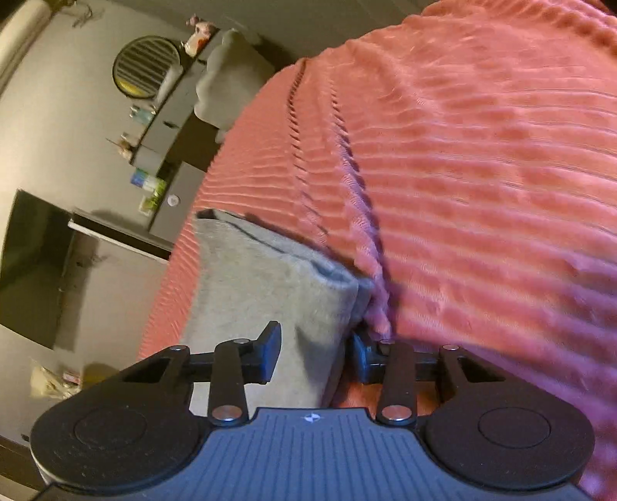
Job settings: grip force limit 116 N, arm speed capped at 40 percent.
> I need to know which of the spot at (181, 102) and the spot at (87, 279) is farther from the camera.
The spot at (87, 279).
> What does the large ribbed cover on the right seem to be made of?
Soft fabric
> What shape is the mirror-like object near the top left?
Round or oval
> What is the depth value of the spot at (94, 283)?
About 1.65 m.
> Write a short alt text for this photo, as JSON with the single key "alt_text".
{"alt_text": "A black gripper at a folded grey cloth on a coral ribbed bedspread, with a tilted view of a room behind"}
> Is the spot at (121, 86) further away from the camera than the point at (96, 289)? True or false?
False.
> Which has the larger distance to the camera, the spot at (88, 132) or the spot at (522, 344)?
The spot at (88, 132).
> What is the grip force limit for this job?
The grip force limit is 116 N.
